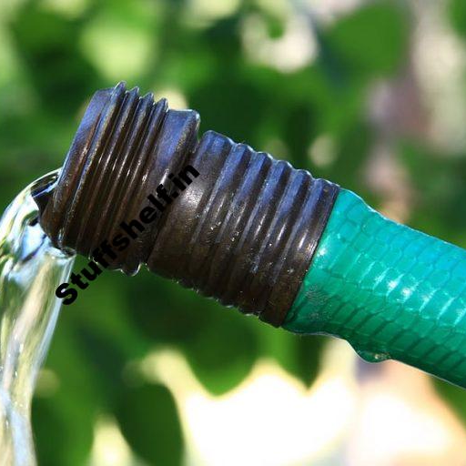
What width must the gripper clear to close on the threaded metal coupling @ (199, 211)?
2.5 centimeters.
How long is the threaded metal coupling @ (199, 211) physically?
4.4 centimeters.
